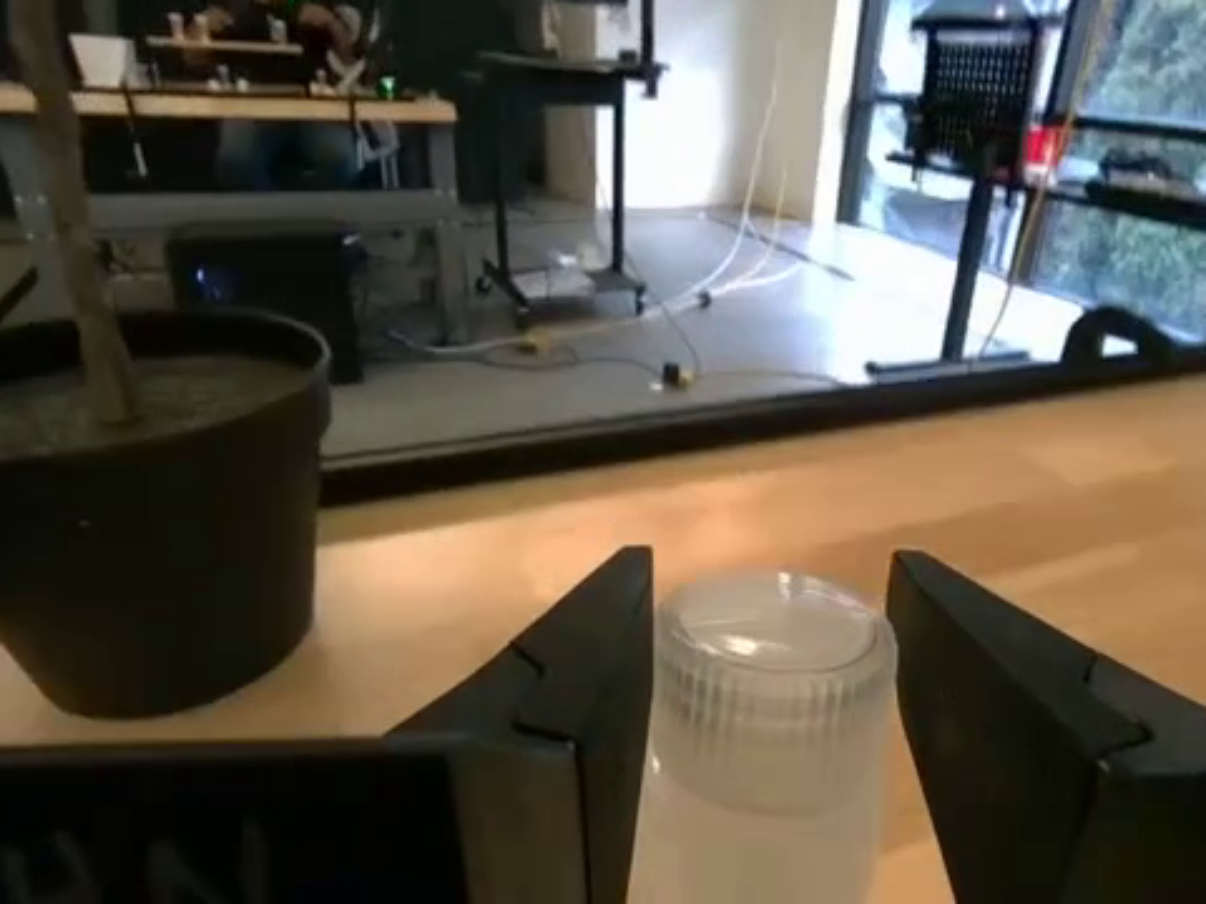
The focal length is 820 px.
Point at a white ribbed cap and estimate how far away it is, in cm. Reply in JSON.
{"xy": [777, 651], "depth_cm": 10.0}
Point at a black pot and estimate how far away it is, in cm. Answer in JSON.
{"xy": [124, 553], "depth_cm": 21.5}
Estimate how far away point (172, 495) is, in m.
0.213
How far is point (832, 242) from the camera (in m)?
4.672
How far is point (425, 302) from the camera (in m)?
3.229
